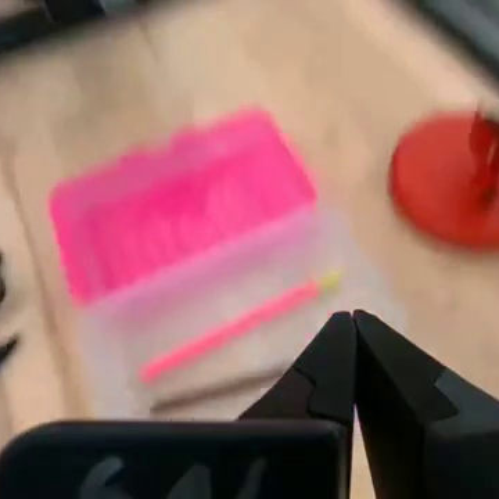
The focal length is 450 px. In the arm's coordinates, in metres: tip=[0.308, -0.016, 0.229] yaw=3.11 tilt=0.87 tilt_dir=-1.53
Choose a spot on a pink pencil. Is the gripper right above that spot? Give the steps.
Pink pencil: at (300, 295)
Spot straight below the gripper: (349, 441)
Offset right in the image ≈ -0.037 m
Offset up in the image ≈ 0.112 m
Image right, in the arm's axes = (cos(yaw), sin(yaw)) = (cos(3.11), sin(3.11)) = (-1.000, 0.032)
Image up, in the arm's axes = (-sin(yaw), cos(yaw)) = (-0.032, -1.000)
Move = offset right * image right + offset up * image up = -0.037 * (-1.000, 0.032) + 0.112 * (-0.032, -1.000) = (0.033, -0.113) m
Target = tip + move = (0.308, -0.016) + (0.033, -0.113) = (0.341, -0.129) m
Distance to move = sqrt(0.033^2 + (-0.113)^2) = 0.118 m
Lined up (within 0.02 m)? 0.118 >= 0.02, so no
